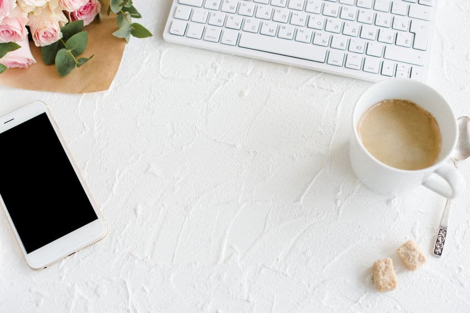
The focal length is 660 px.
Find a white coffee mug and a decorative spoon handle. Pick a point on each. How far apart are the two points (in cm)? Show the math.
White coffee mug: at (398, 176), depth ~ 57.8 cm
Decorative spoon handle: at (442, 230), depth ~ 61.7 cm
Difference in the image plane ~ 7.2 cm
Depth difference = 61.7 - 57.8 = 3.9 cm
Distance = sqrt(difference in the image plane**2 + depth difference**2) = sqrt(7.2**2 + 3.9**2) = 8.2 cm
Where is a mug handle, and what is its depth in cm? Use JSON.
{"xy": [444, 178], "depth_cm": 57.2}
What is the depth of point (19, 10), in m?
0.625
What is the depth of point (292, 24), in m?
0.670
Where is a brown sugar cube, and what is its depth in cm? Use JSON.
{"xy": [384, 275], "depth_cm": 60.2}
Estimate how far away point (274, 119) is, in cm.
66.1
